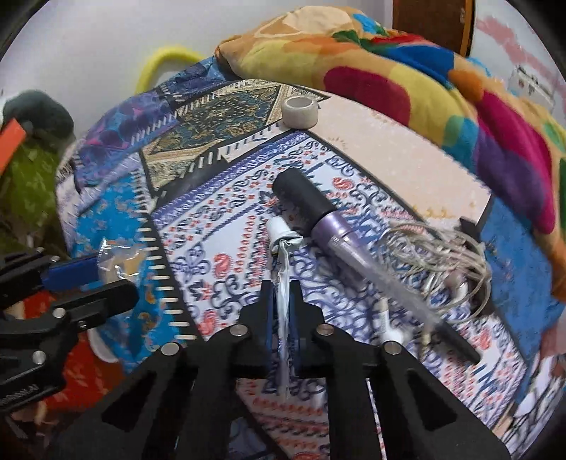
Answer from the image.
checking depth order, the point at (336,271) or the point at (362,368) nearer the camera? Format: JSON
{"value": "point at (362,368)"}
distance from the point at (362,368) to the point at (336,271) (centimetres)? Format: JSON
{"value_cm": 8}
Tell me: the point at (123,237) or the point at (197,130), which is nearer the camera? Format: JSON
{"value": "point at (123,237)"}
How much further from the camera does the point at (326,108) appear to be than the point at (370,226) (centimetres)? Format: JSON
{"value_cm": 8}
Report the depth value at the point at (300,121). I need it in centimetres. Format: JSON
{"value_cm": 19}
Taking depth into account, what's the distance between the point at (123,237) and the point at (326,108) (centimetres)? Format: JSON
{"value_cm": 26}
